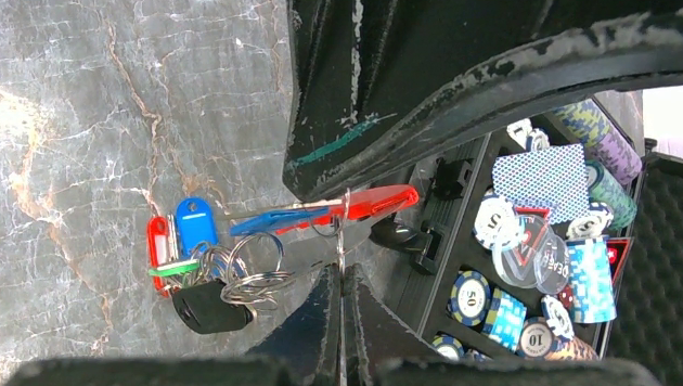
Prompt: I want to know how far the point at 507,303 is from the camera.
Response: About 34.6 centimetres.

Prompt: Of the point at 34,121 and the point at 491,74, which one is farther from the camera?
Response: The point at 34,121.

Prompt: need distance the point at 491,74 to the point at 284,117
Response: About 27.9 centimetres.

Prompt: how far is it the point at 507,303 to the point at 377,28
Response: About 30.1 centimetres.

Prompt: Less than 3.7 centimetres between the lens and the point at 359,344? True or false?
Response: False.

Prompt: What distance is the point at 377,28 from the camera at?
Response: About 9.4 centimetres.

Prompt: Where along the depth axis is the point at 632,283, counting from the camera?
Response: About 45.3 centimetres.

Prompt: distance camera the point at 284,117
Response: About 34.1 centimetres.

